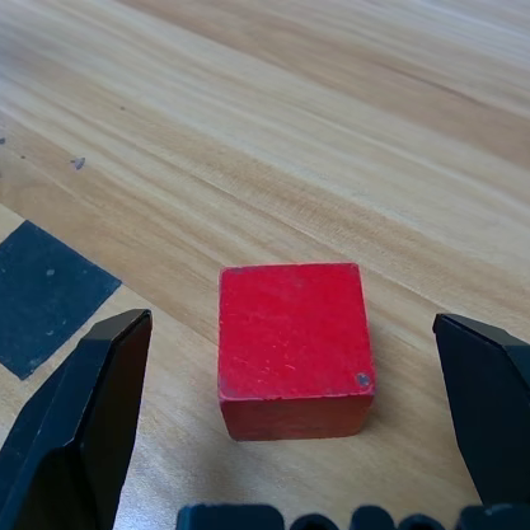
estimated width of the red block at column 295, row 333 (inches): 1.5
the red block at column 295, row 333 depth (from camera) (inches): 5.1
